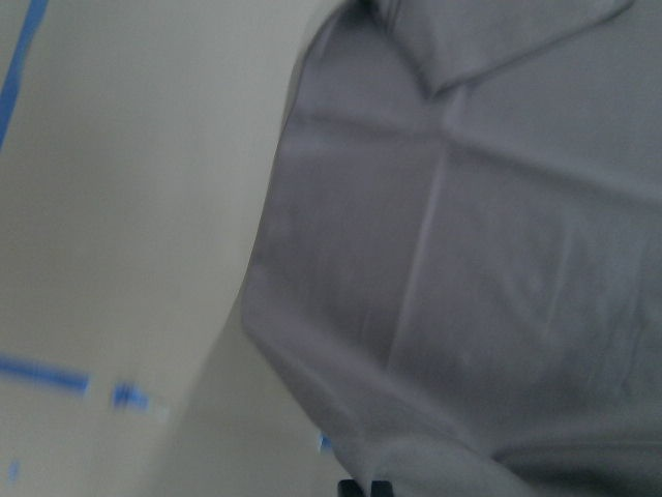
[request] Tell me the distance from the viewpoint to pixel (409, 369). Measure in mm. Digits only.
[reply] 318
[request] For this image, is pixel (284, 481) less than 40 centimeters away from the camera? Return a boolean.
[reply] True
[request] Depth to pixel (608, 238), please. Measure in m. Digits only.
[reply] 0.333
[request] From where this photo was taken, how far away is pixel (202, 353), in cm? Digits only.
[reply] 29.7
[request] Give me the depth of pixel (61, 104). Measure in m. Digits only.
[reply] 0.289
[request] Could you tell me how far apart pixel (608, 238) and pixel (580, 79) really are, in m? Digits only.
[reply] 0.112
